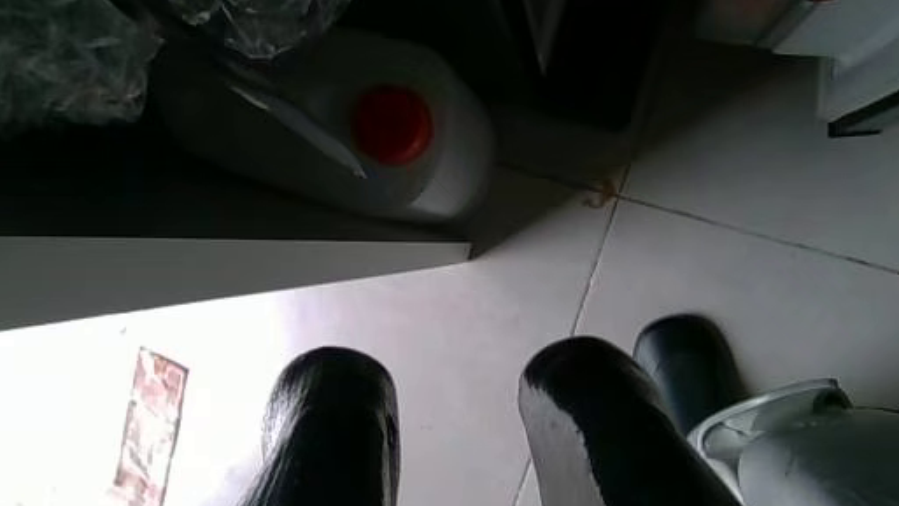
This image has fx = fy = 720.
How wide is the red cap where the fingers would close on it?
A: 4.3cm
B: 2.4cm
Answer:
A
